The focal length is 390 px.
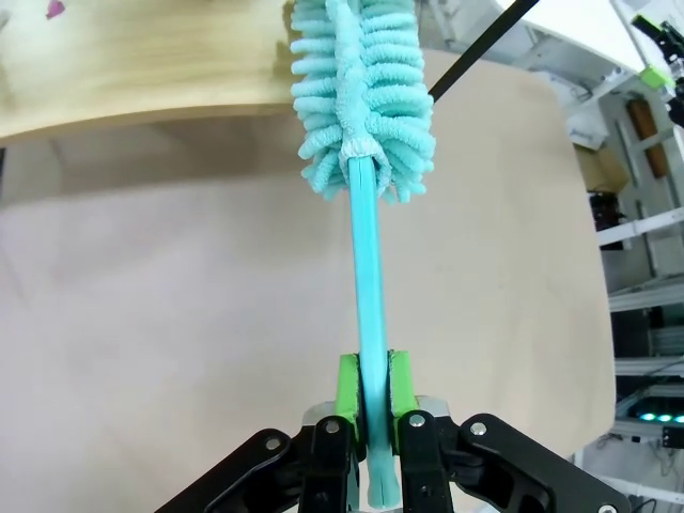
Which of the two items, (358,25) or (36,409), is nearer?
(358,25)

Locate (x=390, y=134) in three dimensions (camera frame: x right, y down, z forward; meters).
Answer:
(0.018, -0.052, 0.151)

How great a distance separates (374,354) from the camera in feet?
0.465

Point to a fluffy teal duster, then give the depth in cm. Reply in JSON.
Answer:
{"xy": [358, 96], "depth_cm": 14.4}

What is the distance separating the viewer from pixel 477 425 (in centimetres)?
10.6

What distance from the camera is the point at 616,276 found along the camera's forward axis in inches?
73.74

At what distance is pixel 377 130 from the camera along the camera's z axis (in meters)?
0.150

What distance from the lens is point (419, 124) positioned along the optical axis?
0.153m

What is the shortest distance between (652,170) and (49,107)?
335.4 cm

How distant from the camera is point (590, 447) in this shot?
1.595 metres

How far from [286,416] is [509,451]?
29.8 centimetres

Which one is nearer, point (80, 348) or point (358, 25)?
point (358, 25)

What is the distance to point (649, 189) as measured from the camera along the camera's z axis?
2.197 meters

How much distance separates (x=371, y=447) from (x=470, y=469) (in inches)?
1.81

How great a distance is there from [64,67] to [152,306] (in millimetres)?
225

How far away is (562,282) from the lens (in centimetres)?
49.4

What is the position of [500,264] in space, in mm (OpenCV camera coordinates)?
(194, 2, 460)

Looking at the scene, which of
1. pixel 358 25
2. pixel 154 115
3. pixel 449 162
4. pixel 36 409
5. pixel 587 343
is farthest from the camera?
pixel 587 343
